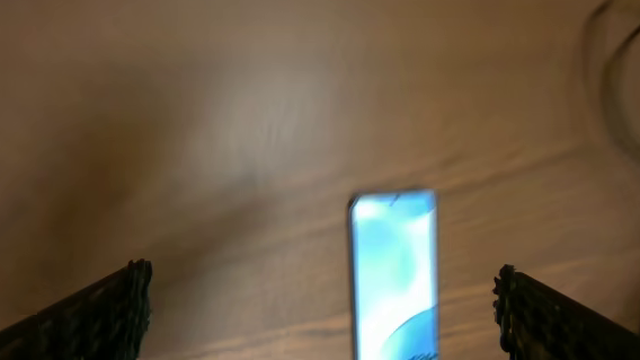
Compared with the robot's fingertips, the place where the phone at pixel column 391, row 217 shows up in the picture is higher.
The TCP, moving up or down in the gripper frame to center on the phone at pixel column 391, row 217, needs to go 104 mm down.
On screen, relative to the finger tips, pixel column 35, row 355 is lower.
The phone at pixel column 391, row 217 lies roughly 213 mm from the fingertips.
